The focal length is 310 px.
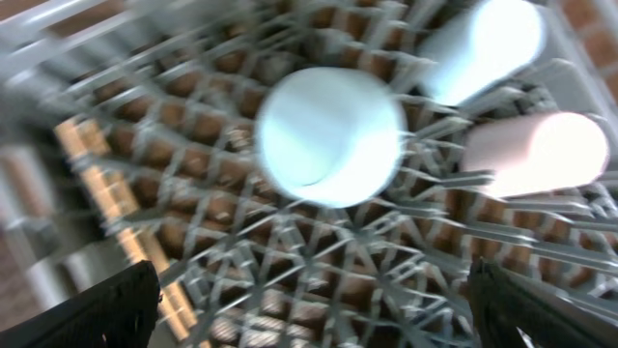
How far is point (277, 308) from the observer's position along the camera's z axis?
1.028ft

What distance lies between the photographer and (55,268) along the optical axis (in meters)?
0.220

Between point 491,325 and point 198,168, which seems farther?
point 198,168

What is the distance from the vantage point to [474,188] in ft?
1.037

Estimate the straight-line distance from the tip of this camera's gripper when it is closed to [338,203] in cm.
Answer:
15.5

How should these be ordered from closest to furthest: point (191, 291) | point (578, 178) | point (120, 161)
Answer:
point (578, 178)
point (120, 161)
point (191, 291)

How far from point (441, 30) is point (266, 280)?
290 mm

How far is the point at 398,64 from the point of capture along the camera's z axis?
32.9 cm

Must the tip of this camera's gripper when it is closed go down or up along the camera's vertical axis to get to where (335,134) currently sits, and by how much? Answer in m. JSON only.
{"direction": "up", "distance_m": 0.061}

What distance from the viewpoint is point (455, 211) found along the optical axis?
331 mm

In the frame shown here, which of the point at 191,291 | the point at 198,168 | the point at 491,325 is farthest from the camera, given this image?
the point at 198,168

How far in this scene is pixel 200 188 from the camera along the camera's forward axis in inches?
12.27

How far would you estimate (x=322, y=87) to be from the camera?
224 mm

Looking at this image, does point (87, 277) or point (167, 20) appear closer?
point (87, 277)

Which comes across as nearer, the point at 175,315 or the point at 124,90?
the point at 175,315

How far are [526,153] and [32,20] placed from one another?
38.0 centimetres

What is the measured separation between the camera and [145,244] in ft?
0.924

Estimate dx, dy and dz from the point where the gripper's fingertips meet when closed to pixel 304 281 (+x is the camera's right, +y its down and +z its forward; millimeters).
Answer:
(-1, 71, 209)

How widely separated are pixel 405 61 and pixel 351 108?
15.0cm

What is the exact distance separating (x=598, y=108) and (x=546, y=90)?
0.051 metres

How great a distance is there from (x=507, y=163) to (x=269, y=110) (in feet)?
0.654

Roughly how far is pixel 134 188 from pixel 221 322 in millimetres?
156

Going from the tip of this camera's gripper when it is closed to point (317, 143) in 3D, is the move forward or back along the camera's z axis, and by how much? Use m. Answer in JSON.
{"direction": "forward", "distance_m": 0.129}

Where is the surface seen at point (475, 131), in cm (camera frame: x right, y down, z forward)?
(16.9, -4.0, 31.0)

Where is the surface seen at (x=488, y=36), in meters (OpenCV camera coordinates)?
(0.143, -0.107, 0.243)

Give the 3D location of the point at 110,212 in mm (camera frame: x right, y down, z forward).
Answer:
(-159, 32, 253)

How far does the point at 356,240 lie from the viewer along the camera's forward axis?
0.307 m
